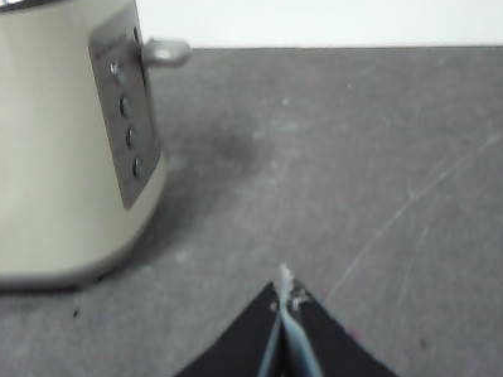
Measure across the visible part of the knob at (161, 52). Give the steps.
Physical span: about 3.0 cm
Edge pixels: (142, 52), (190, 54)
Span in pixels = sqrt((190 - 142)^2 + (54 - 52)^2) = 48 px
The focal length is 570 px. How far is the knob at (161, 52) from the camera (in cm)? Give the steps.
Distance from the camera = focal length * physical span / span in pixels = 570 * 3.0 / 48 = 35.6 cm
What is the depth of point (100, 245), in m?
0.335
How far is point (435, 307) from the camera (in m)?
0.327
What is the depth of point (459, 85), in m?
0.619
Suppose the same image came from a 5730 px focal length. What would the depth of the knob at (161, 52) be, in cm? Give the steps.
Distance from the camera = focal length * physical span / span in pixels = 5730 * 3.0 / 48 = 358.1 cm
